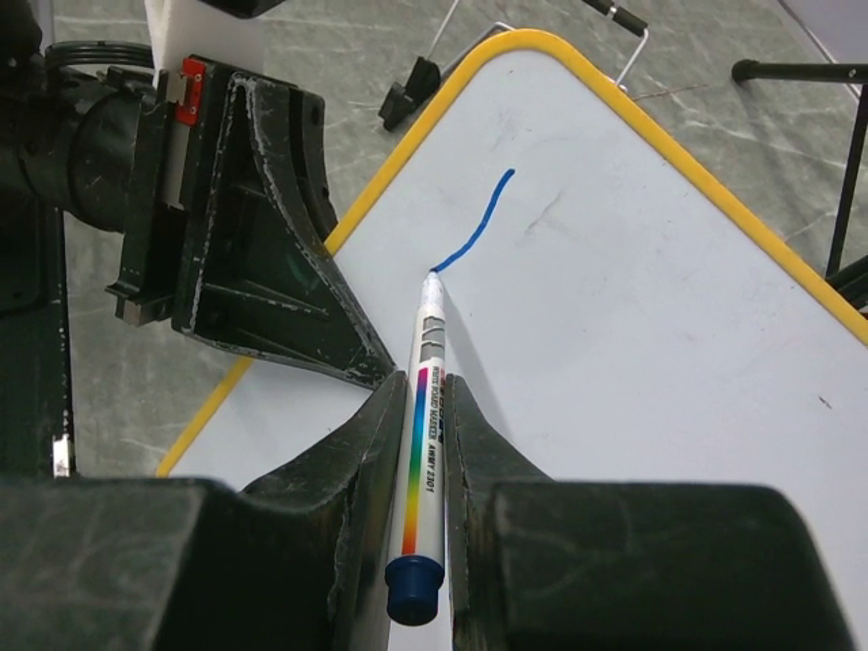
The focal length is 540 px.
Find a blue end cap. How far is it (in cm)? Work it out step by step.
Pixel: (414, 577)
Edge pixels: (415, 555), (415, 625)
Apparent size = 625 - 555 = 70 px
Actual size ≈ 1.1 cm
Depth = focal length · actual size / apparent size = 540 · 1.1 / 70 = 8.5 cm
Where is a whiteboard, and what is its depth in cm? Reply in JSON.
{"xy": [640, 335], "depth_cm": 19.7}
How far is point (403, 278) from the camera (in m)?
0.21
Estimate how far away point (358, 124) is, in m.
0.47
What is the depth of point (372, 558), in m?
0.09
